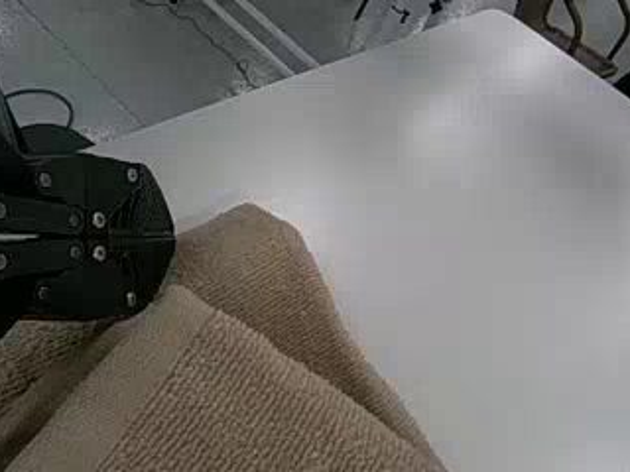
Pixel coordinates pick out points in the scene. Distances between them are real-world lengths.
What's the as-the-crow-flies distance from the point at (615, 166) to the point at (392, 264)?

13.0 in

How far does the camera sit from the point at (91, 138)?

50.0 in

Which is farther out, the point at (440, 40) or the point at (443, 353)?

The point at (440, 40)

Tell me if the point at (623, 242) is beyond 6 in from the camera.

Yes

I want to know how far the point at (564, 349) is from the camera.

10.7 in

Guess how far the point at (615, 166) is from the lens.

17.3 in

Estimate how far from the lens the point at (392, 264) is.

10.5 in

